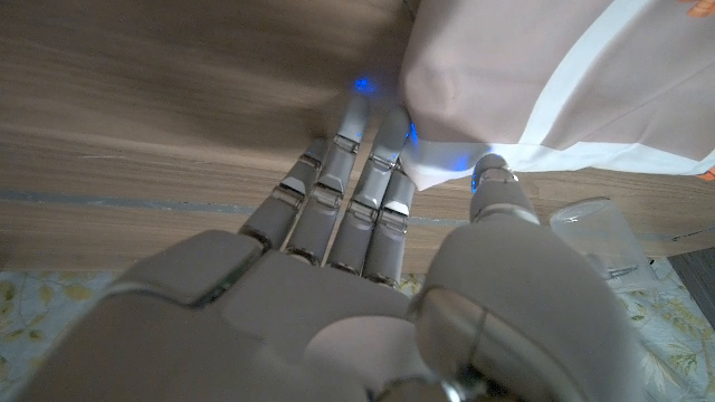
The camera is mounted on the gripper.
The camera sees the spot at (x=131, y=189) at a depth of 20.9 centimetres.
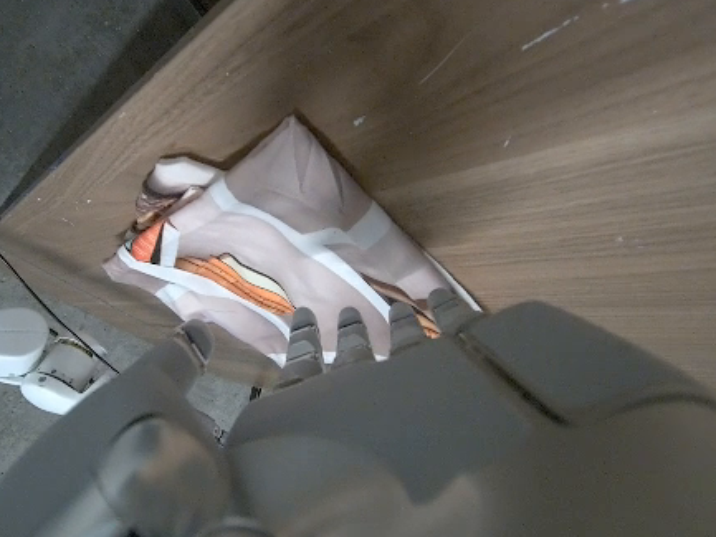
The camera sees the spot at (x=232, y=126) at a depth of 18.8 centimetres.
